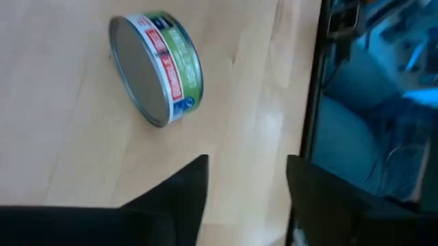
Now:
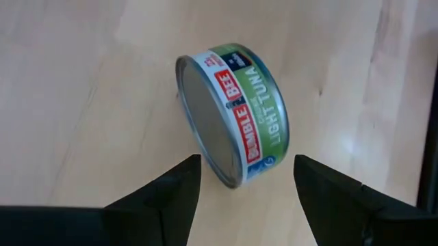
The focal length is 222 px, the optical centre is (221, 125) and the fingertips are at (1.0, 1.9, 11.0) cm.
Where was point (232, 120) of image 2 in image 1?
[159, 65]
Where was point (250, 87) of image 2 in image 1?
[173, 42]
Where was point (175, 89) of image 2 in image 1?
[108, 51]
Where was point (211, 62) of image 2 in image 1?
[141, 22]
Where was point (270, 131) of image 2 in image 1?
[188, 76]
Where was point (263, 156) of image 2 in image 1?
[184, 96]
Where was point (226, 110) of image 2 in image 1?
[155, 58]
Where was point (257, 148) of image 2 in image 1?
[179, 89]
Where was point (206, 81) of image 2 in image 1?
[138, 35]
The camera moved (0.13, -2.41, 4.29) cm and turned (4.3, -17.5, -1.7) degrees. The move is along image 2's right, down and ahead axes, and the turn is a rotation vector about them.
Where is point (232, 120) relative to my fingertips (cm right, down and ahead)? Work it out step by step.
Same point in image 1: (159, 65)
Lens distortion: small
With the camera's turn undone = (159, 65) rotated by (-4.3, 17.5, 1.7) degrees = (230, 84)
Shift in y = 84 - 120 = -36 px
Pixels from centre = 84 - 125 = -41 px
Depth = (focal length * move down - pixels from centre * move ahead) / shift = (222 * (-2.41) - (-41) * 4.29) / (-36) = (-535.02 - (-175.89)) / (-36) = -359.13 / (-36) = 10.0 cm
Right of the camera = (x - centre x) * depth / focal length = (232 - 221) * 10.0 / 222 = 0.5 cm
Down from the camera = (y - centre y) * depth / focal length = (120 - 125) * 10.0 / 222 = -0.2 cm
From the fingertips = (right, down, depth) - fingertips = (0.5, -0.2, 10.0) - (1.0, 1.9, 11.0) = (-0.5, -2.1, -1.0) cm
Between the fingers? no
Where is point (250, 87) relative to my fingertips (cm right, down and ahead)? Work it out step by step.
Same point in image 1: (173, 42)
Lens distortion: small
With the camera's turn undone = (173, 42) rotated by (-4.3, 17.5, 1.7) degrees = (244, 61)
Shift in y = 61 - 87 = -26 px
Pixels from centre = 61 - 125 = -64 px
Depth = (focal length * move down - pixels from centre * move ahead) / shift = (222 * (-2.41) - (-64) * 4.29) / (-26) = (-535.02 - (-274.56)) / (-26) = -260.46 / (-26) = 10.0 cm
Right of the camera = (x - centre x) * depth / focal length = (250 - 221) * 10.0 / 222 = 1.3 cm
Down from the camera = (y - centre y) * depth / focal length = (87 - 125) * 10.0 / 222 = -1.7 cm
From the fingertips = (right, down, depth) - fingertips = (1.3, -1.7, 10.0) - (1.0, 1.9, 11.0) = (0.3, -3.6, -1.0) cm
Between the fingers? no
